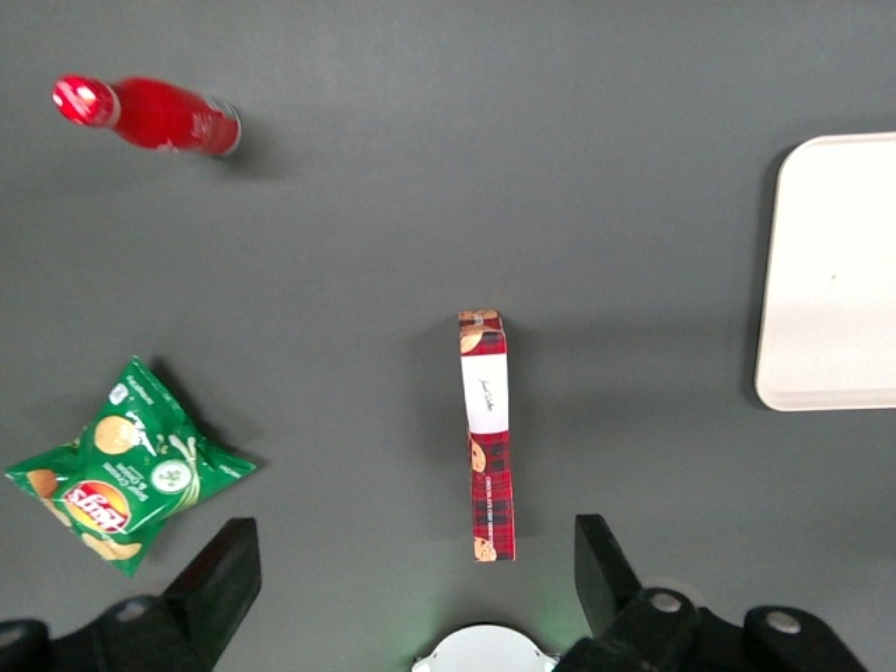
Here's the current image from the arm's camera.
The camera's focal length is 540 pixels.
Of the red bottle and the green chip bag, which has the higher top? It's the red bottle.
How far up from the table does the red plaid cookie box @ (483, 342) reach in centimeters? I'd say 9 cm.
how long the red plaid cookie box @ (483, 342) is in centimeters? My estimate is 24 cm.
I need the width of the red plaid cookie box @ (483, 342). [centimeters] Somewhere near 4 cm.
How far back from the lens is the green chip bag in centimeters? The depth is 54 cm.
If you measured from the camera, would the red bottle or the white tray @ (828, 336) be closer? Going with the red bottle.
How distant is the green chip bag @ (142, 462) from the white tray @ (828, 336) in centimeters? My estimate is 70 cm.
